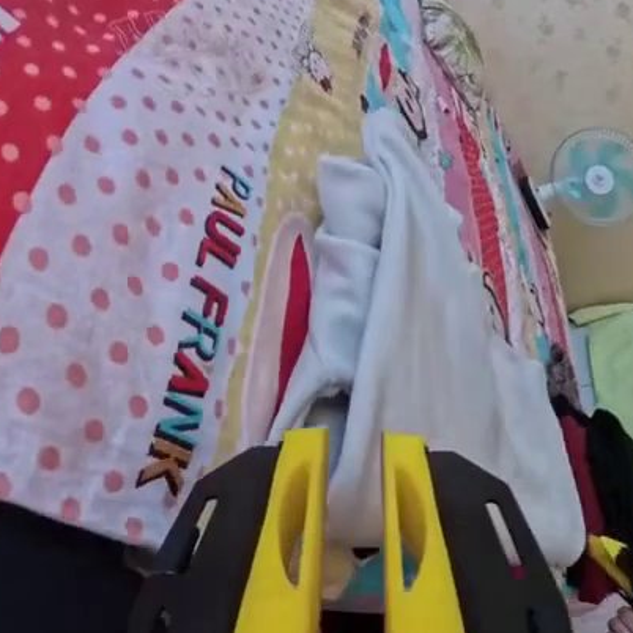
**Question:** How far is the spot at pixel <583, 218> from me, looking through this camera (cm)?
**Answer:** It's 138.9 centimeters away.

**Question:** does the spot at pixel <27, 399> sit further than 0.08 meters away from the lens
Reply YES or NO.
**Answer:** YES

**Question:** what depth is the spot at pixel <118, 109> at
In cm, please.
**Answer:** Somewhere near 18.8 centimeters.

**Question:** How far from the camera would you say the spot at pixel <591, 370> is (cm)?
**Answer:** Around 191.7 centimeters.

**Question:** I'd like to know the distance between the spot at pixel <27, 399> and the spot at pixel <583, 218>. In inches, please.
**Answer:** That's roughly 65.1 inches.

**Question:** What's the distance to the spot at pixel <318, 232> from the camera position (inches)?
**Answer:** Around 10.9 inches.

